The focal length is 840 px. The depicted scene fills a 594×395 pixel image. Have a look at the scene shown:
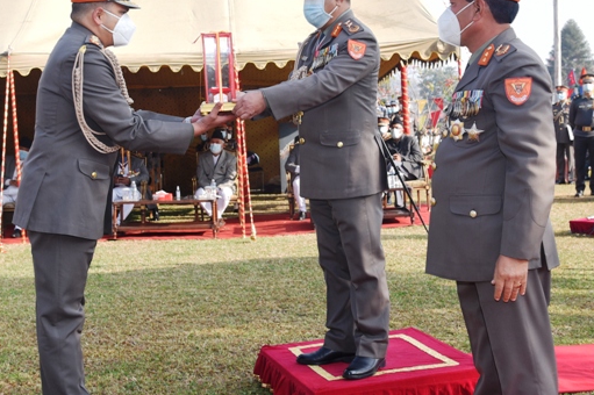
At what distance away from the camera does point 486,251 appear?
269 centimetres

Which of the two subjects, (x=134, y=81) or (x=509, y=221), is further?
(x=134, y=81)

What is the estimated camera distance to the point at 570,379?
4.03 m

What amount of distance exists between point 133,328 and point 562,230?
19.0 feet

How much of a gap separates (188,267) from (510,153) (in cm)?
571

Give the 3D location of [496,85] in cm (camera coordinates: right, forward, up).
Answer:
(63, 266, 36)

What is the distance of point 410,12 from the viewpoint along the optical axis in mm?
11001

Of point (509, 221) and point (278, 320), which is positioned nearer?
point (509, 221)

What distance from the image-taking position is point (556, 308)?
18.5 feet

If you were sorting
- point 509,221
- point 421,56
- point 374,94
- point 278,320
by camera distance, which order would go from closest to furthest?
point 509,221, point 374,94, point 278,320, point 421,56

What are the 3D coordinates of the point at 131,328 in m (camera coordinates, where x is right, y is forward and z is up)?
(-1.08, 5.53, -0.85)

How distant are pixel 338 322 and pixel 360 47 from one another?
1283 mm

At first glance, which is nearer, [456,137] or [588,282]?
[456,137]

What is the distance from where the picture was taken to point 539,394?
2.69 metres

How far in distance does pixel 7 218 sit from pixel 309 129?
10.2 metres

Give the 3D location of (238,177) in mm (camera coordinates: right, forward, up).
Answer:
(-738, 10693, 260)

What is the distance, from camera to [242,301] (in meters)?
6.24

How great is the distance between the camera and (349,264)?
3.77 m

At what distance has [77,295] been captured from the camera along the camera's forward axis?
11.5ft

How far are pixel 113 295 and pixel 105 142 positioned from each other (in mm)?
3302

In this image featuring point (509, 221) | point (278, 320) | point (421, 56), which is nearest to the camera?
point (509, 221)

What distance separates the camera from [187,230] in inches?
428

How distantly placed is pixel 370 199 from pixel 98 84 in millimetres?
1281
